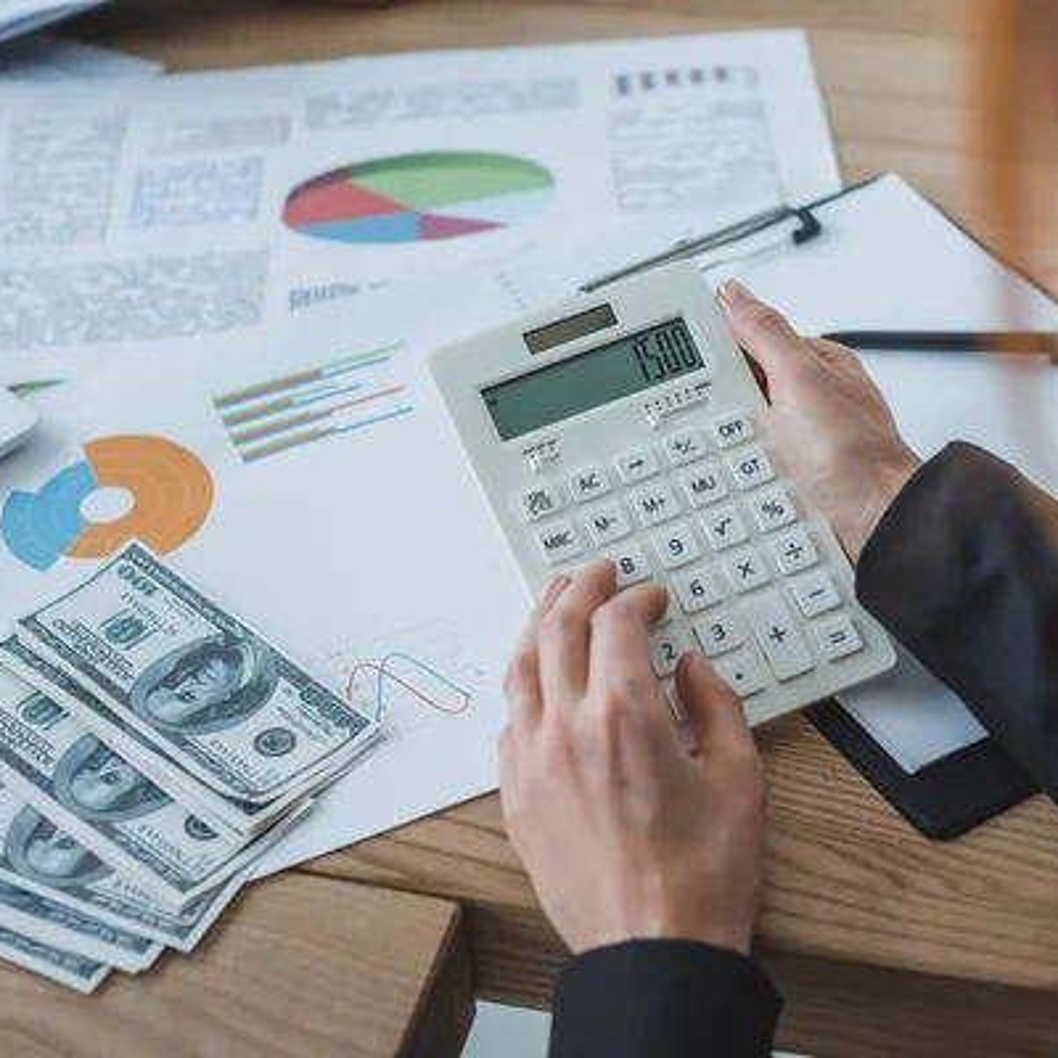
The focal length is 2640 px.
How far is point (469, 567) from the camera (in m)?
1.166
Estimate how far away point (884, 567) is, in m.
1.105
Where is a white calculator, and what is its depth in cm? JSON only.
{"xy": [662, 485], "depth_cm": 113.9}
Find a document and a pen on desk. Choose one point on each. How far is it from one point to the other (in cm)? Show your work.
Document: at (339, 183), depth: about 138.3 cm
Pen on desk: at (950, 342), depth: about 124.6 cm
Difference across the image: about 31.8 cm
Depth difference = 138.3 - 124.6 = 13.7 cm
Total distance = sqrt(difference across the image^2 + depth difference^2) = sqrt(31.8^2 + 13.7^2) = 34.6 cm
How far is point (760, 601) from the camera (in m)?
1.119
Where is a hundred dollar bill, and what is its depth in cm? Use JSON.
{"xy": [88, 786], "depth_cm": 107.9}
